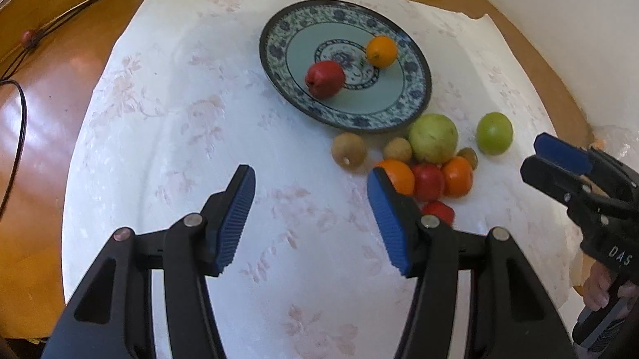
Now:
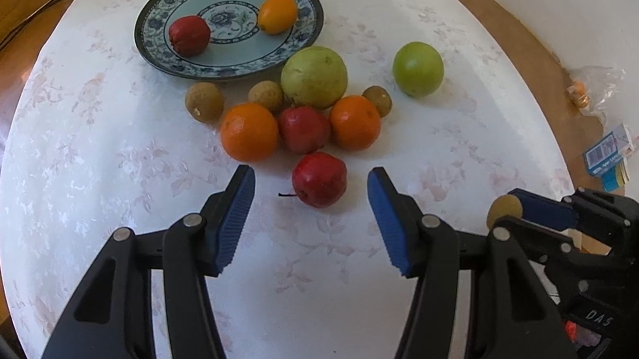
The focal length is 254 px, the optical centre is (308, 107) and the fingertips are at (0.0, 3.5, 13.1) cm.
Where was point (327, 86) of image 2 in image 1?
[449, 153]
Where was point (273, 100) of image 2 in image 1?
[408, 157]
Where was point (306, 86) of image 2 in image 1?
[437, 151]
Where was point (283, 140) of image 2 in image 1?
[415, 191]
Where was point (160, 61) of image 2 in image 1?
[295, 99]
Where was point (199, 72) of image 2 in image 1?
[337, 119]
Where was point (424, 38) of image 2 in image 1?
[494, 101]
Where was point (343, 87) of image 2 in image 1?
[455, 151]
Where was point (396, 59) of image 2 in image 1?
[480, 123]
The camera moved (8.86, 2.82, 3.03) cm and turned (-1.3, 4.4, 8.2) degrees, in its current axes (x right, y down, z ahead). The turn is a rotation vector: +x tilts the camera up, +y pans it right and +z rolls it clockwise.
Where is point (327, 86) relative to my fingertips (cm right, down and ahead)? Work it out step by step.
Match in image 1: (449, 153)
Lens distortion: too large to triangulate
Depth ≈ 15.5 cm
Right of the camera = (x - centre x) * depth / focal length = (327 - 308) * 15.5 / 254 = 1.2 cm
Down from the camera = (y - centre y) * depth / focal length = (86 - 107) * 15.5 / 254 = -1.3 cm
Offset = (right, down, depth) - fingertips = (1.2, -1.3, 15.5) - (0.0, 3.5, 13.1) = (1.2, -4.8, 2.4) cm
Is that point where the fingertips would close? no
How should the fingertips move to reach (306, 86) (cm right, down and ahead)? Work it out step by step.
Match in image 1: (437, 151)
Lens distortion: too large to triangulate
Depth ≈ 15.2 cm
Right of the camera = (x - centre x) * depth / focal length = (306 - 308) * 15.2 / 254 = -0.1 cm
Down from the camera = (y - centre y) * depth / focal length = (86 - 107) * 15.2 / 254 = -1.3 cm
Offset = (right, down, depth) - fingertips = (-0.1, -1.3, 15.2) - (0.0, 3.5, 13.1) = (-0.1, -4.8, 2.1) cm
Is that point where the fingertips would close? no
